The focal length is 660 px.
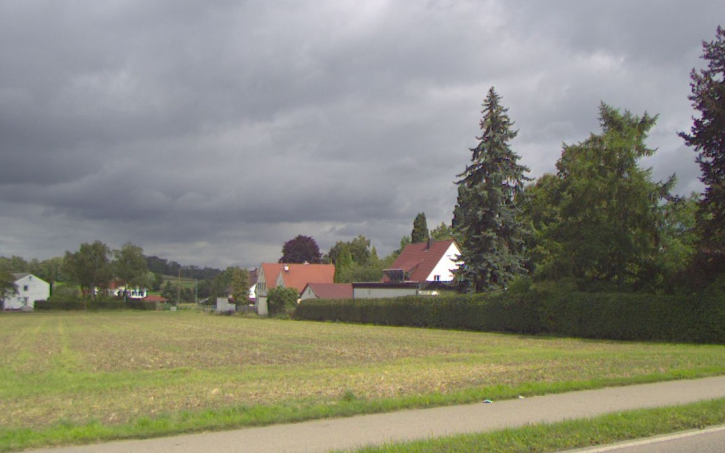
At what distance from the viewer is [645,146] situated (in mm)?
46933

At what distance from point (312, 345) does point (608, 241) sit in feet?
84.1

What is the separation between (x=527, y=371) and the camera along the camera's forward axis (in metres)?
16.4

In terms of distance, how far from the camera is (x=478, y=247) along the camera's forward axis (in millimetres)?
65456

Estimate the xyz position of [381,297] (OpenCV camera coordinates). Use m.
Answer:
(2.01, 7.13, 68.17)

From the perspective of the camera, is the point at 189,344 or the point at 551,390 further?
the point at 551,390

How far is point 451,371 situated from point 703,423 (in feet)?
34.3

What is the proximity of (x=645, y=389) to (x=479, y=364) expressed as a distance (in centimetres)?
650

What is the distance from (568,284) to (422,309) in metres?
17.5

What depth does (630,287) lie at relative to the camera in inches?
1795

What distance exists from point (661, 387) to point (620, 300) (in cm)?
2753

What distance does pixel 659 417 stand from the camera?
23.6ft

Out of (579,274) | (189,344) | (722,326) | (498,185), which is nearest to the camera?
(189,344)

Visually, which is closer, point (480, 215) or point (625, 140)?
point (625, 140)

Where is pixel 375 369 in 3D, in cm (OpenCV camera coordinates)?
(40, 398, 1884)

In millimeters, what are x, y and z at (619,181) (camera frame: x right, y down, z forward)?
(17145, -2821, 44718)

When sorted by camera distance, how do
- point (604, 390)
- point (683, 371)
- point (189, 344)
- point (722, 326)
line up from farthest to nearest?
point (722, 326), point (683, 371), point (604, 390), point (189, 344)

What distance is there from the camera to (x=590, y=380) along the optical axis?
14.4 meters

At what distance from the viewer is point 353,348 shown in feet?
92.2

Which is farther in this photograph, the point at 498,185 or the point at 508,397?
the point at 498,185

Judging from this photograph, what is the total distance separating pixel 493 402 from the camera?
1169cm

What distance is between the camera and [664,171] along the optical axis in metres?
46.4

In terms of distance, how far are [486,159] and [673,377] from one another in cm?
5127
